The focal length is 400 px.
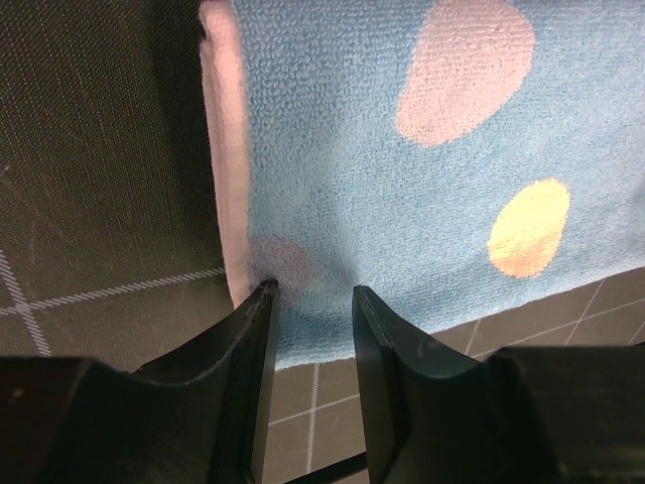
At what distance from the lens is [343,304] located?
0.159m

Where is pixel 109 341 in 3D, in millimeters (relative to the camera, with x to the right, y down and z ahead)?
(-79, 36, 144)

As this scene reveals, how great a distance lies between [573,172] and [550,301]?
0.396 ft

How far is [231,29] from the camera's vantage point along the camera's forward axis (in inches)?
3.84

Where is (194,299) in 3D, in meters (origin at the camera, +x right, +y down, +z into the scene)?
(-0.049, 0.021, 0.149)

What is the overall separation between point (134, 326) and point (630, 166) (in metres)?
0.226

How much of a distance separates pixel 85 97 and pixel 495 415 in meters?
0.114

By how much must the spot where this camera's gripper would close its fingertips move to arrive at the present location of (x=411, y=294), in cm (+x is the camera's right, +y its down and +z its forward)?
(4.1, 0.4, 2.0)

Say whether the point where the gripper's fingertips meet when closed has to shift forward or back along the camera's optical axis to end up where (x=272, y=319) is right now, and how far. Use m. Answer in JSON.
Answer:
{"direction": "back", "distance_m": 0.021}

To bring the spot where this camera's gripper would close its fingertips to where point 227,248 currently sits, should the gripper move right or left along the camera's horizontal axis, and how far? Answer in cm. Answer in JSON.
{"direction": "left", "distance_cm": 2.8}

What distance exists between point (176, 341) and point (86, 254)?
5.1cm

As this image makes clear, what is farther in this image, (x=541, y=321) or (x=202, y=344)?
(x=541, y=321)

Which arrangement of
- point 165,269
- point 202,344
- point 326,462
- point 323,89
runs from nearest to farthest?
point 202,344 < point 323,89 < point 165,269 < point 326,462

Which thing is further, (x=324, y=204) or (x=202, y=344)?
(x=324, y=204)

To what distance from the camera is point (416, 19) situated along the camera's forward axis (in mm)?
112

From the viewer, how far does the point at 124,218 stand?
0.122 m

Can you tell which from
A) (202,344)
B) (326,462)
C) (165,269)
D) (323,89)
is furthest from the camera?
(326,462)

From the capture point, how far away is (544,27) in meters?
0.124

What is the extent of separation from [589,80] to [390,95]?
80 millimetres

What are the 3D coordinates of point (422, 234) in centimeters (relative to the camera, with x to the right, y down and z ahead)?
(3.9, -0.4, 15.5)

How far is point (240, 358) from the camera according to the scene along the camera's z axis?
0.265 ft

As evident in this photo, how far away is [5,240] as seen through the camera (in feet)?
0.369

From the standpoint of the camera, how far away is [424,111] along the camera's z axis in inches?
5.00

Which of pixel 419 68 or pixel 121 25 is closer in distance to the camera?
pixel 121 25

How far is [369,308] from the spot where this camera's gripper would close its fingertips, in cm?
3.9

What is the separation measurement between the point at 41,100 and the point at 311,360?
12.7cm

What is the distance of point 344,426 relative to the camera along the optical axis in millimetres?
244
